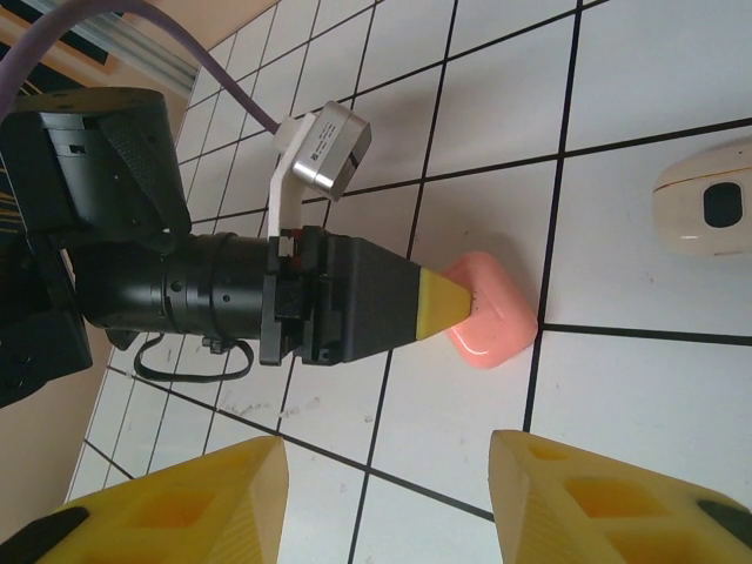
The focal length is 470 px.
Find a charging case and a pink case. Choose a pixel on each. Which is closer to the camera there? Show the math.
Charging case: at (703, 193), depth ≈ 19.0 cm
Pink case: at (499, 328), depth ≈ 24.0 cm
Compare the depths: 19.0 < 24.0
Closer to the camera: charging case
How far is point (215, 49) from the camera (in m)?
0.70
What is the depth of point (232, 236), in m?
0.24
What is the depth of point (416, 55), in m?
0.38
